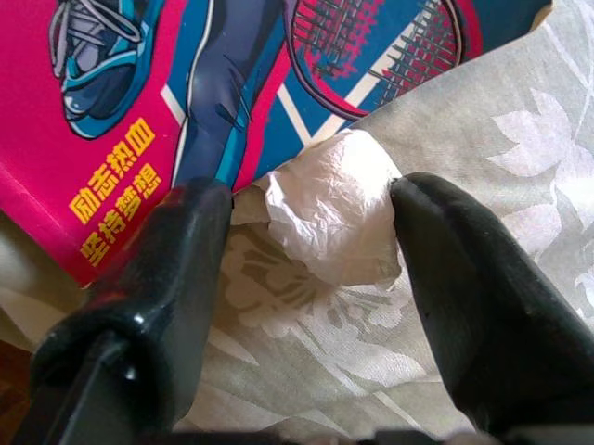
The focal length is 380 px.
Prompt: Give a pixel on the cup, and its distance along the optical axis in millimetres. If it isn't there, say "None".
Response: None

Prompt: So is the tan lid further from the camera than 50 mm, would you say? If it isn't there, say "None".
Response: None

Prompt: Give the pixel coordinates of the crumpled white tissue. If it isn't there, say "None".
Response: (329, 218)

Prompt: Please estimate how far pixel (543, 317) lies from pixel (30, 290). (in millimetres) Number only.
Response: 107

